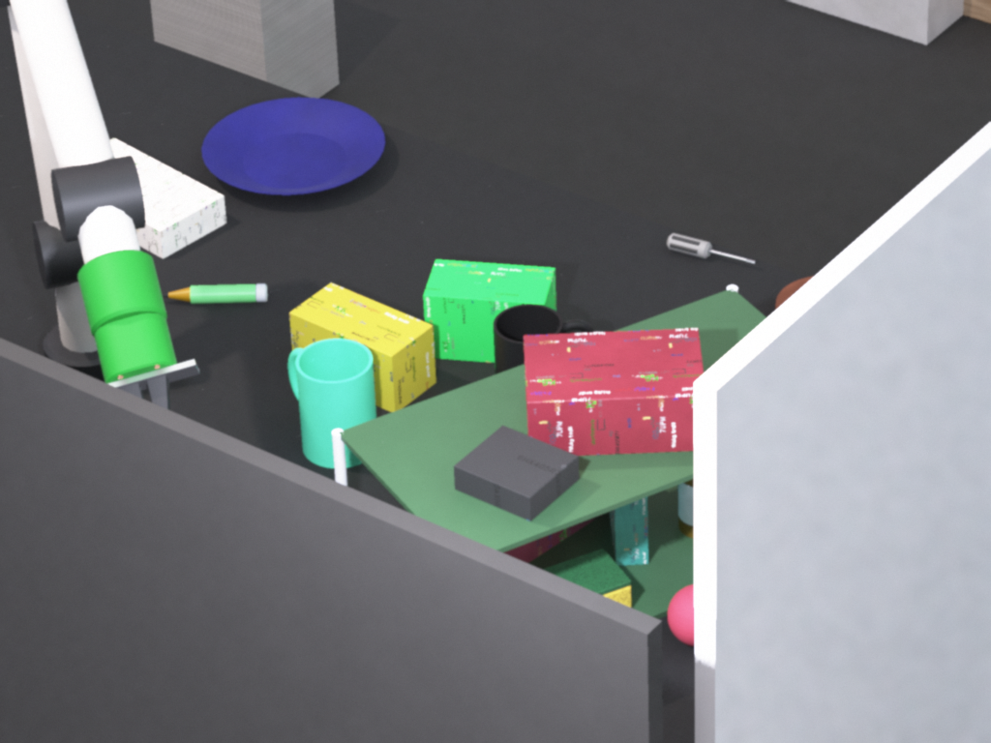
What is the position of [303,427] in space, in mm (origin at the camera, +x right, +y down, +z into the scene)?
(-187, 54, 3511)

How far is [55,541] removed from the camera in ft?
10.607

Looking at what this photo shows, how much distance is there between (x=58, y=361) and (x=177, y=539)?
55.2cm

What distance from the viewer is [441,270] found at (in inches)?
143.69

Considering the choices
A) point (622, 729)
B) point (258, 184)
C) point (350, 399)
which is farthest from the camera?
point (258, 184)

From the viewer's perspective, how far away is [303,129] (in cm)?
401.7

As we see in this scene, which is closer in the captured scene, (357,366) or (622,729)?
(622,729)

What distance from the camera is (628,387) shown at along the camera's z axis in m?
3.242

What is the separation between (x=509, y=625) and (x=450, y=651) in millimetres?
84

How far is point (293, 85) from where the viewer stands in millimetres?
5742

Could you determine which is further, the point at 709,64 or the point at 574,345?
the point at 709,64

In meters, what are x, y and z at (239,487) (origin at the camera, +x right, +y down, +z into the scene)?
(-0.215, 0.097, 3.027)

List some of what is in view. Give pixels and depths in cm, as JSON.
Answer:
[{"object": "mug", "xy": [332, 394], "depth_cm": 346.2}]

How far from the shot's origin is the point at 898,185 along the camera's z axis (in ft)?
18.204

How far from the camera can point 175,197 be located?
385.4cm

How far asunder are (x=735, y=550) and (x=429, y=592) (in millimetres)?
255

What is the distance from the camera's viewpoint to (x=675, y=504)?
11.286 ft
